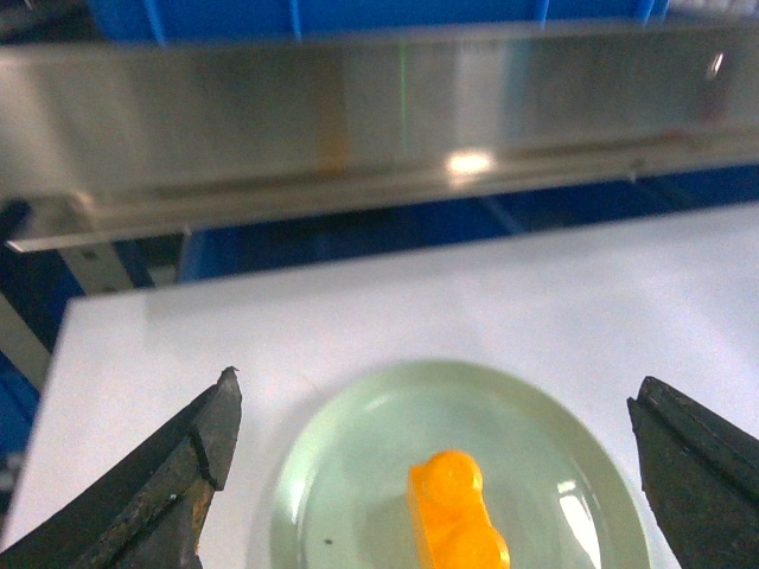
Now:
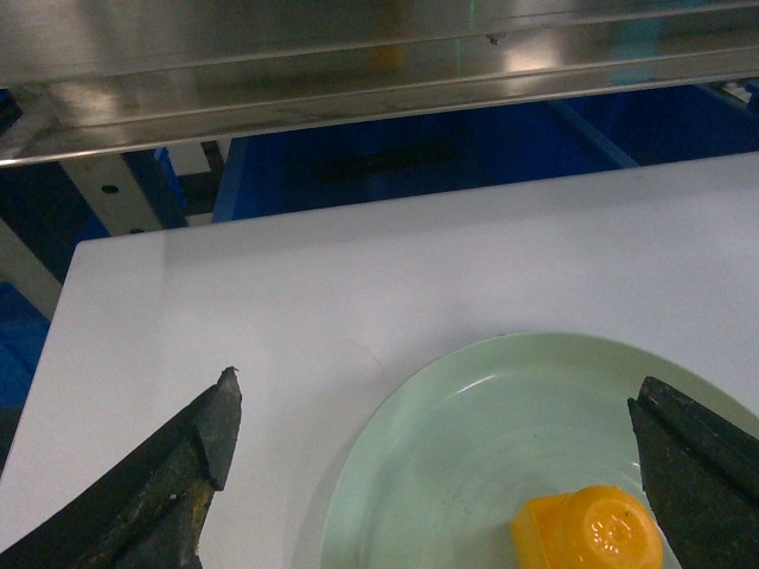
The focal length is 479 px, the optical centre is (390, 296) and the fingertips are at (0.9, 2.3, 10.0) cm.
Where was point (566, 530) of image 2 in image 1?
[427, 478]
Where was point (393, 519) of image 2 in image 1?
[323, 498]
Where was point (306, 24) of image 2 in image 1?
[269, 149]
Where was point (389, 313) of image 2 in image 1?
[328, 350]
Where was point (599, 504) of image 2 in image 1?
[446, 459]
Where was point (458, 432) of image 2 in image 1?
[372, 434]
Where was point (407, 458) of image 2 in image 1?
[334, 454]
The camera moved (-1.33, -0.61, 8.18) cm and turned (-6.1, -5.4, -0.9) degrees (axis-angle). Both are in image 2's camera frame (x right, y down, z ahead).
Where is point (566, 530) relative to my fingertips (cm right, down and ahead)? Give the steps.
Match in image 1: (427, 478)
Lens distortion: small
Corrected for the turn = (427, 478) rotated by (6.1, 5.4, 0.9) degrees = (468, 424)
Disparity in y = 424 - 530 = -106 px
Pixels from centre = 424 - 296 = 128 px
Depth = (focal length * move down - pixels from centre * move ahead) / disparity = (479 * (-0.61) - 128 * 8.18) / (-106) = (-292.19 - 1047.04) / (-106) = -1339.23 / (-106) = 12.6 cm
Right of the camera = (x - centre x) * depth / focal length = (566 - 390) * 12.6 / 479 = 4.6 cm
Down from the camera = (y - centre y) * depth / focal length = (530 - 296) * 12.6 / 479 = 6.2 cm
From the fingertips = (right, down, depth) - fingertips = (4.6, 6.2, 12.6) - (0.9, 2.3, 10.0) = (3.7, 3.9, 2.6) cm
Would the fingertips close on that exact spot? no
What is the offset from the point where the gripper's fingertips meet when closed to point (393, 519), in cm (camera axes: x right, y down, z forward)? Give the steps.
Match in image 1: (323, 498)
Lens distortion: small
Corrected for the turn = (323, 498) rotated by (6.1, 5.4, 0.9) degrees = (368, 438)
Disparity in y = 438 - 519 = -81 px
Pixels from centre = 438 - 296 = 142 px
Depth = (focal length * move down - pixels from centre * move ahead) / disparity = (479 * (-0.61) - 142 * 8.18) / (-81) = (-292.19 - 1161.56) / (-81) = -1453.75 / (-81) = 17.9 cm
Right of the camera = (x - centre x) * depth / focal length = (393 - 390) * 17.9 / 479 = 0.1 cm
Down from the camera = (y - centre y) * depth / focal length = (519 - 296) * 17.9 / 479 = 8.3 cm
From the fingertips = (right, down, depth) - fingertips = (0.1, 8.3, 17.9) - (0.9, 2.3, 10.0) = (-0.8, 6.0, 7.9) cm
Would the fingertips close on that exact spot? no
